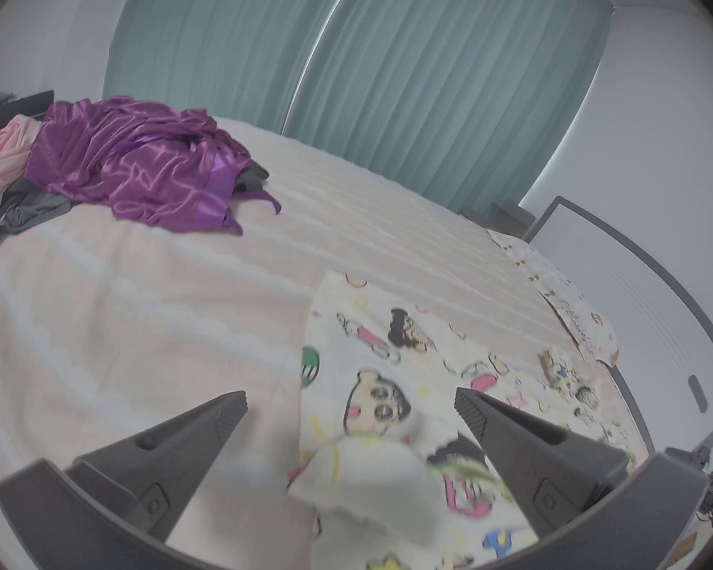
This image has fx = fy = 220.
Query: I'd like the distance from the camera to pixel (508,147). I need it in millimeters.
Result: 1151
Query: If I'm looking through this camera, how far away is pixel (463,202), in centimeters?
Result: 142.5
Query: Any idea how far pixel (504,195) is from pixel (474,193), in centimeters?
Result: 25.2
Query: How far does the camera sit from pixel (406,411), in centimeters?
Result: 14.8
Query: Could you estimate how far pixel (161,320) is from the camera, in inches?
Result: 4.8
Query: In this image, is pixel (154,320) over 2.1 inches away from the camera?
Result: yes
